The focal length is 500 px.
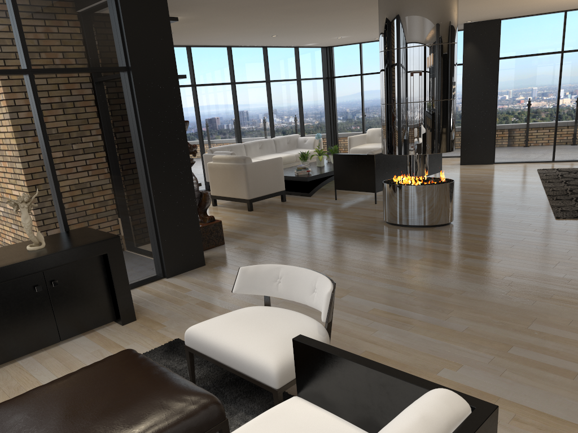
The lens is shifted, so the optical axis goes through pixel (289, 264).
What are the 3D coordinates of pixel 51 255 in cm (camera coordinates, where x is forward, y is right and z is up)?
(359, -171, 6)

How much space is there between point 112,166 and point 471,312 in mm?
3383

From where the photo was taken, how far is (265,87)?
10872 millimetres

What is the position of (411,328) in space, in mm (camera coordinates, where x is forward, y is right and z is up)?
(3609, 885, -470)

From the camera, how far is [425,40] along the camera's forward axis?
5454 millimetres

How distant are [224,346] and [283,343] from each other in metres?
0.33

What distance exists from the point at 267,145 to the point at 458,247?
631 cm

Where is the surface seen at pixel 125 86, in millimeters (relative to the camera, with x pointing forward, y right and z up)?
(4580, -1502, 1635)

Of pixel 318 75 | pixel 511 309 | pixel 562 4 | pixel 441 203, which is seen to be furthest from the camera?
pixel 318 75

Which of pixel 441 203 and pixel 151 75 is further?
pixel 441 203

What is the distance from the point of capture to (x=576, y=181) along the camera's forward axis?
791 cm

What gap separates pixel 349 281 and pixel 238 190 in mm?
3829

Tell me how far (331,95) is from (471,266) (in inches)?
340

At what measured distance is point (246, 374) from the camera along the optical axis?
2.59 meters

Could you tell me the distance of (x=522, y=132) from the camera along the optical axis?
998cm

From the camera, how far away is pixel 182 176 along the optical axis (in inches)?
199

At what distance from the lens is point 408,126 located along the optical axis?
5.81 meters

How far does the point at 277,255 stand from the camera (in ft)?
18.2

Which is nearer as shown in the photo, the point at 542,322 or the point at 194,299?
the point at 542,322

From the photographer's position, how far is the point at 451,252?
17.0 feet

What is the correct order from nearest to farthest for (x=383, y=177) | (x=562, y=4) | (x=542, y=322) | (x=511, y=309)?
(x=542, y=322) < (x=511, y=309) < (x=383, y=177) < (x=562, y=4)

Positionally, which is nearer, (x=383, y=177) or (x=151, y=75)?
(x=151, y=75)

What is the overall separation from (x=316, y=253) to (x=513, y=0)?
5.20m
